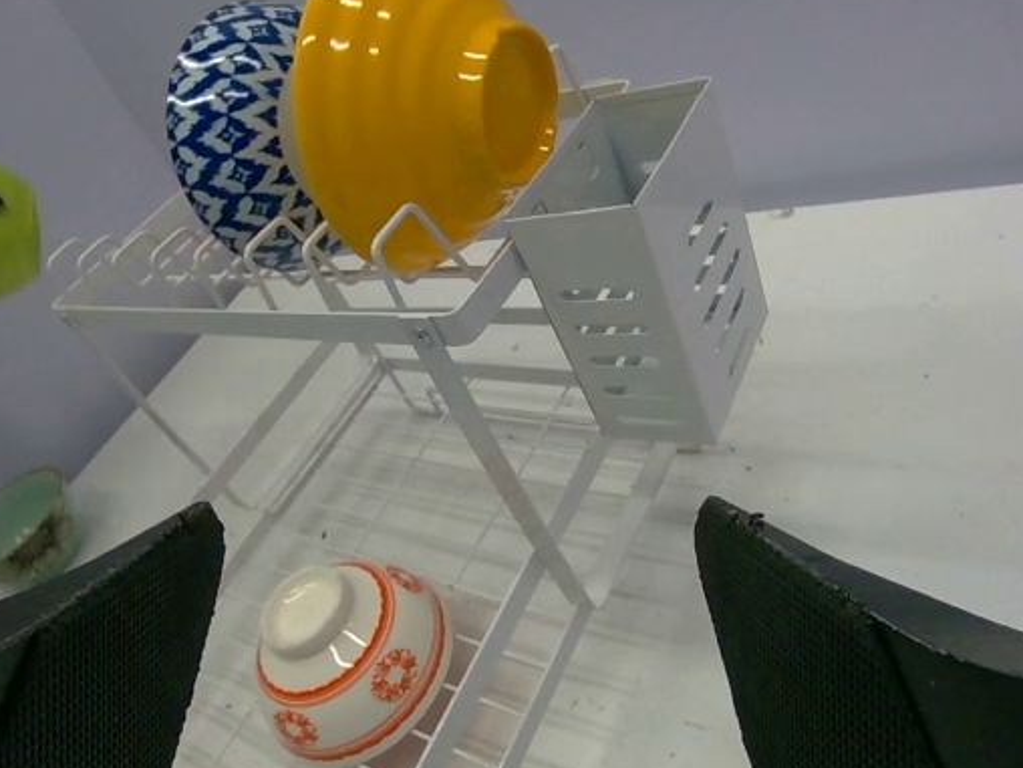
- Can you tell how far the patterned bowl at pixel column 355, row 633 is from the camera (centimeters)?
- I'd estimate 38.5 cm.
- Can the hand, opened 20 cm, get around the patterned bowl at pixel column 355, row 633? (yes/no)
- yes
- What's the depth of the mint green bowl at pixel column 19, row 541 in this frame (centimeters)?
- Roughly 70.8 cm from the viewpoint.
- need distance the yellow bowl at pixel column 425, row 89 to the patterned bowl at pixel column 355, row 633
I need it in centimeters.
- The distance is about 25.3 cm.
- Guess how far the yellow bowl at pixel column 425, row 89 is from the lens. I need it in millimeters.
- That's 251 mm.
